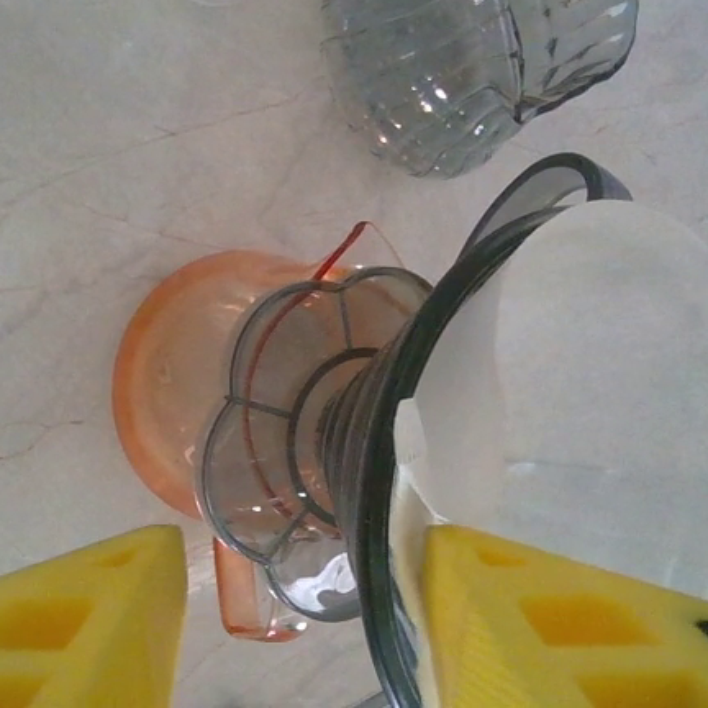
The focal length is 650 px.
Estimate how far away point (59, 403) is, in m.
0.227
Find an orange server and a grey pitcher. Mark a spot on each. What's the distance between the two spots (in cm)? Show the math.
Orange server: at (169, 382), depth ~ 24.3 cm
Grey pitcher: at (440, 54), depth ~ 23.8 cm
Difference across the image ~ 15.8 cm
Depth difference = 24.3 - 23.8 = 0.5 cm
Total distance = sqrt(difference across the image**2 + depth difference**2) = sqrt(15.8**2 + 0.5**2) = 15.8 cm
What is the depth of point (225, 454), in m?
0.158
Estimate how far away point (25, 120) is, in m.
0.224
